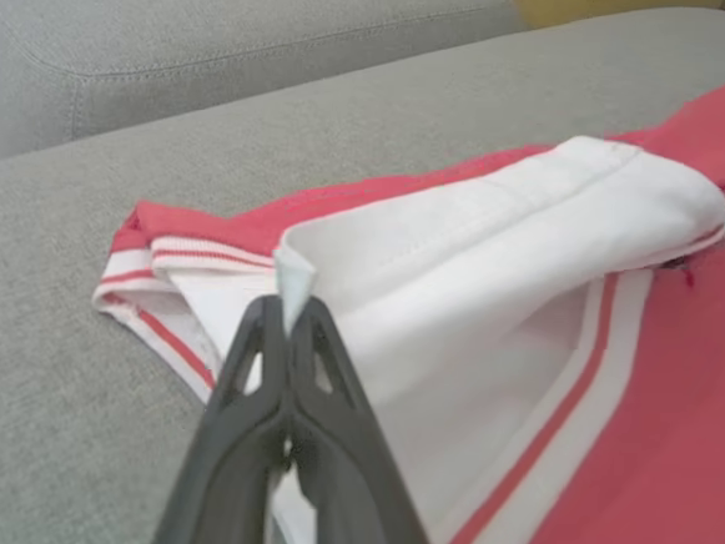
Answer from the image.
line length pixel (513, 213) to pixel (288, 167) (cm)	14.7
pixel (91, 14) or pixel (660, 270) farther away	pixel (91, 14)
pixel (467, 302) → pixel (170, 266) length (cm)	8.0
